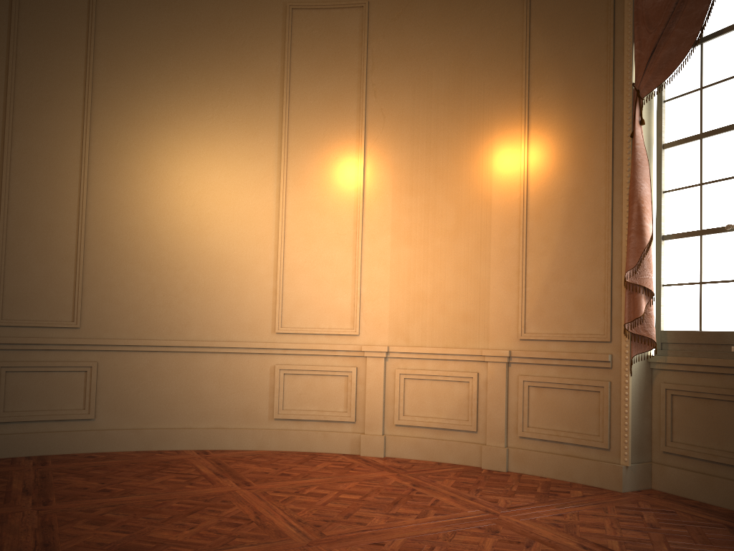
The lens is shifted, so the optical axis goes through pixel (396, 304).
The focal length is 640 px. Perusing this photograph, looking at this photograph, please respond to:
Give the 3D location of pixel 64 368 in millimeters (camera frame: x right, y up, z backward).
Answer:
(-2561, -489, -4901)

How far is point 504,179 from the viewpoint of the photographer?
4.84 meters

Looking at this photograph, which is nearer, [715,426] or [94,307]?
[715,426]

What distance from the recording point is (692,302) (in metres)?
4.07

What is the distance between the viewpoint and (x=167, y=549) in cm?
283

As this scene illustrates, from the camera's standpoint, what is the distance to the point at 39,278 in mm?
4851

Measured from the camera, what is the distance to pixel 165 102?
207 inches

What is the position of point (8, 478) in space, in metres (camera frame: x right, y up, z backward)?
(-2.47, -1.11, -4.05)

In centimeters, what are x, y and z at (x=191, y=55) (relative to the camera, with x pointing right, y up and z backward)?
(-172, 209, -533)

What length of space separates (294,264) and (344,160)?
97cm

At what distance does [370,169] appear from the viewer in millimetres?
5292

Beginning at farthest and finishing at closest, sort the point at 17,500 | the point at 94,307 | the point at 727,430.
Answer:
the point at 94,307, the point at 727,430, the point at 17,500

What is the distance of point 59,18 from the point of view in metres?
4.97

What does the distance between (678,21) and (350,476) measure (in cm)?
361

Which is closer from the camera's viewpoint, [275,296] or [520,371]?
[520,371]

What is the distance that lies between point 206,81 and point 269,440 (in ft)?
10.0

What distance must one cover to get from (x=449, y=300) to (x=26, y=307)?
10.6 ft

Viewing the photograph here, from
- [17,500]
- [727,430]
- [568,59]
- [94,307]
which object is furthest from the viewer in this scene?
[94,307]

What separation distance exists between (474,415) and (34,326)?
11.2 feet

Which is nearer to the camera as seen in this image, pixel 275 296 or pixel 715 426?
pixel 715 426

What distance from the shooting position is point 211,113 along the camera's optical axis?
17.5 feet

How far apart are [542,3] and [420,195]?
66.2 inches

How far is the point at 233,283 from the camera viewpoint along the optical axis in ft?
17.4
